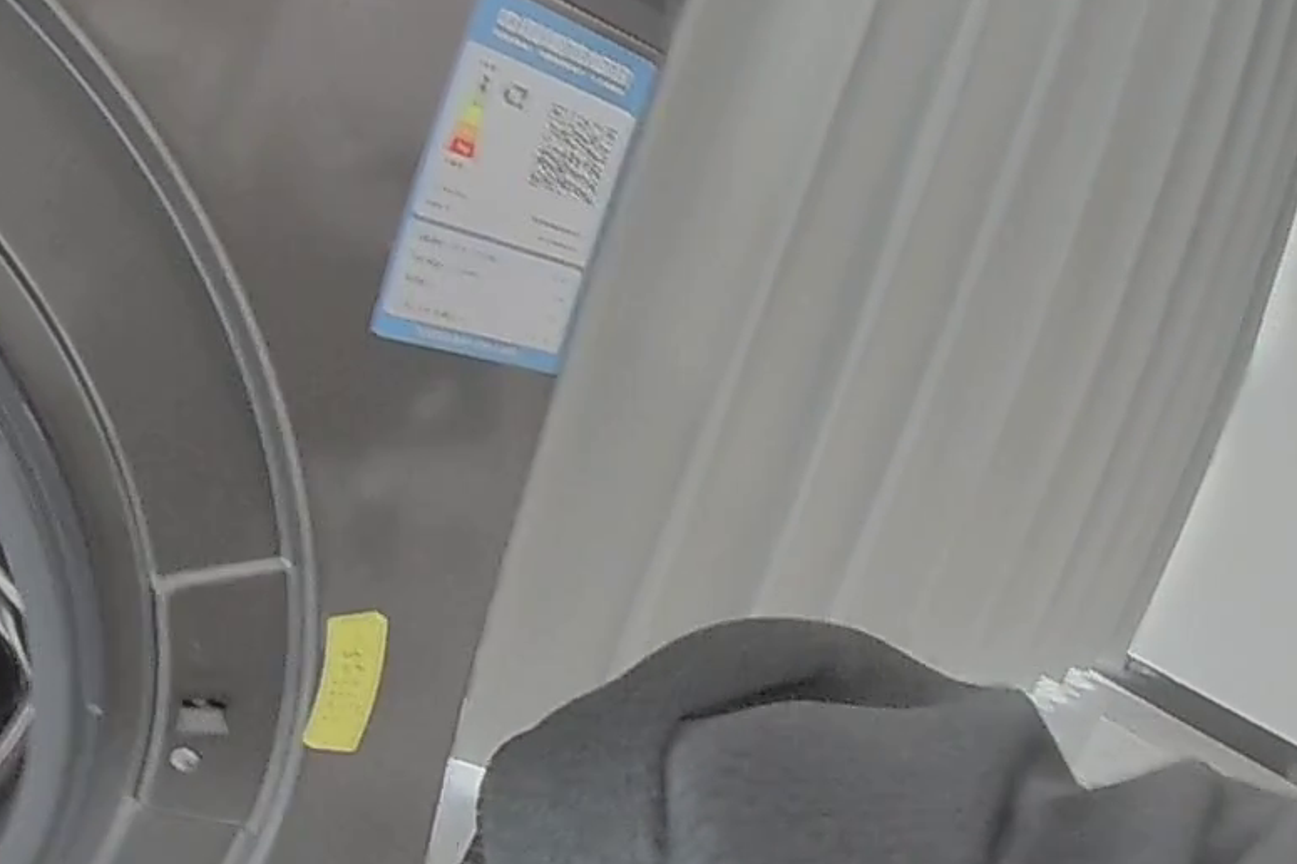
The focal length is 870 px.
What would the blue-and-white label near x=544, y=106 measure tip to tip?

around 110 mm

